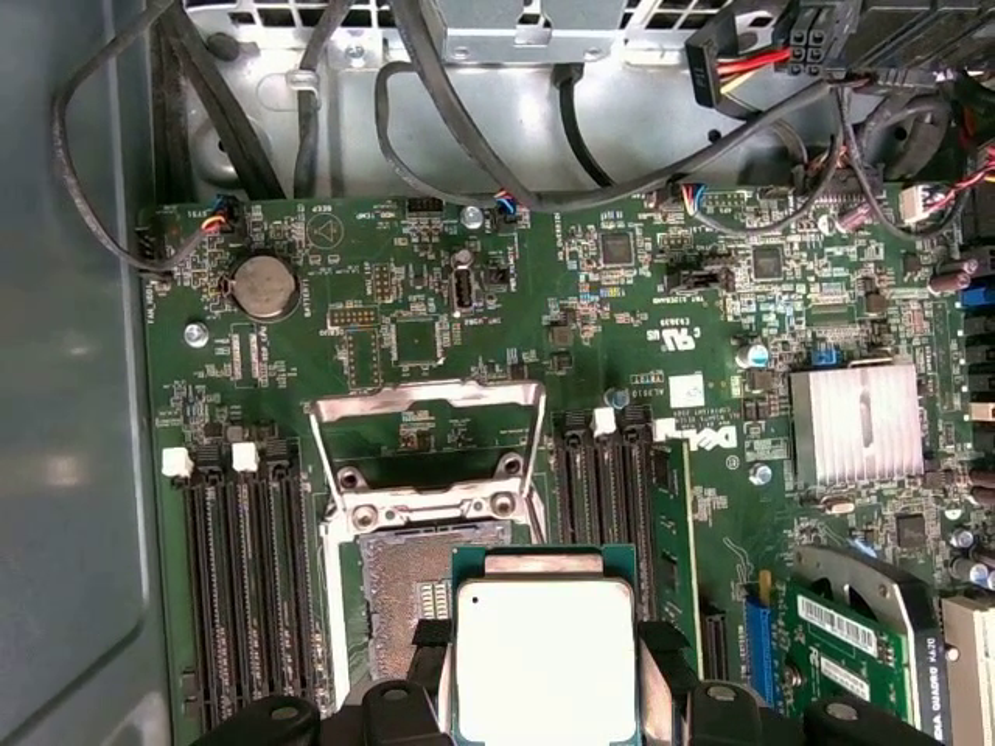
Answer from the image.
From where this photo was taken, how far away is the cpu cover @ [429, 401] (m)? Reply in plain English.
Along the camera's viewing axis, the cpu cover @ [429, 401] is 0.211 m out.

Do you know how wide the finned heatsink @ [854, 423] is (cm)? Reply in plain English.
A gripper closing on the finned heatsink @ [854, 423] needs an opening of about 4.7 cm.

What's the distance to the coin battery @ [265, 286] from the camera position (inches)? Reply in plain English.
The depth of the coin battery @ [265, 286] is 7.9 in.

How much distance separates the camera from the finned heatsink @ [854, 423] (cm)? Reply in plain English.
The camera is separated from the finned heatsink @ [854, 423] by 22.2 cm.

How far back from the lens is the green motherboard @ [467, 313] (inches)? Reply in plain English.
The estimated depth of the green motherboard @ [467, 313] from the camera is 8.4 in.

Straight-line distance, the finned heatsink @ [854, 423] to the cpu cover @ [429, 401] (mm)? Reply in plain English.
As the crow flies, the finned heatsink @ [854, 423] to the cpu cover @ [429, 401] is 153 mm.

